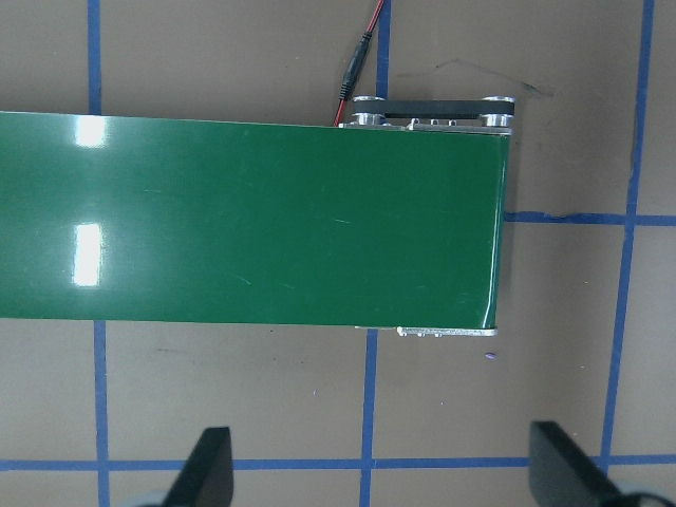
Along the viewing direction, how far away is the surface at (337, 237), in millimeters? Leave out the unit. 370
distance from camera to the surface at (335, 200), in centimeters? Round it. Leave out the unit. 37
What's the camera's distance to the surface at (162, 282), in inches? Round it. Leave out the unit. 14
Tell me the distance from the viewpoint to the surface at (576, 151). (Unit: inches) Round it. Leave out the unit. 17
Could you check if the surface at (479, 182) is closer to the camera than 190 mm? no
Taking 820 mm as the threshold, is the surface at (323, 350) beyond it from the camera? no
